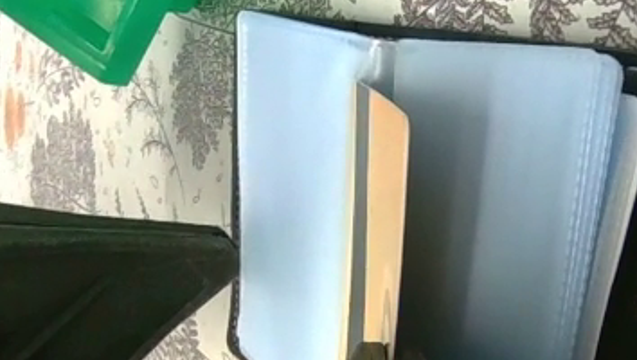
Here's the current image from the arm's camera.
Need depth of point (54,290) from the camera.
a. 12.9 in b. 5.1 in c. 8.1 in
c. 8.1 in

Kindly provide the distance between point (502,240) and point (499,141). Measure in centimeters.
1.7 cm

